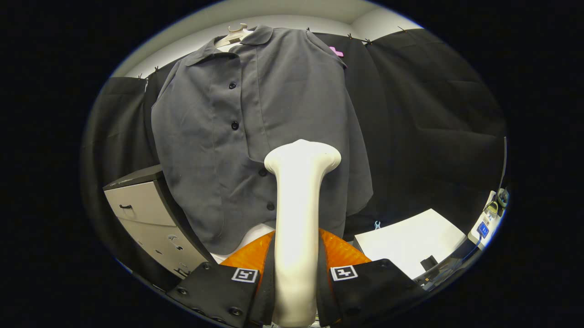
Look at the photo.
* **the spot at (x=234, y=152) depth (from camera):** 9.3in
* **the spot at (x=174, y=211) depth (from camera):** 10.2in
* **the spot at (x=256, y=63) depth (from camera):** 8.4in
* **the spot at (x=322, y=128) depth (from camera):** 9.3in
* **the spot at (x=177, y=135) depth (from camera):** 8.7in
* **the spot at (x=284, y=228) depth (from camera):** 4.2in
